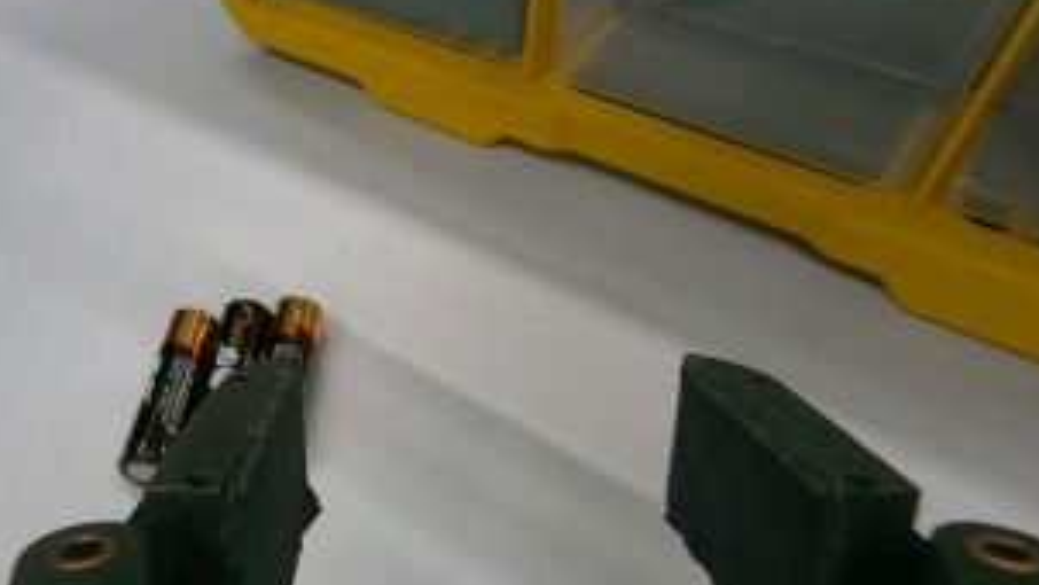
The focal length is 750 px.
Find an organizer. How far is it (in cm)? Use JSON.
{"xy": [885, 98], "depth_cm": 19.2}
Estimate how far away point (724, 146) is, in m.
0.22
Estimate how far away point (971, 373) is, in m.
0.19
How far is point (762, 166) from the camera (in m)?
0.22
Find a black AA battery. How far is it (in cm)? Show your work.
Location: (187, 352)
Edge pixels: (141, 484), (203, 312)
Size in the image = sqrt((203 - 141)^2 + (484 - 312)^2) = 183 px
Physical size: about 4.9 cm
Depth = focal length * physical size / size in the image = 750 * 4.9 / 183 = 20.1 cm
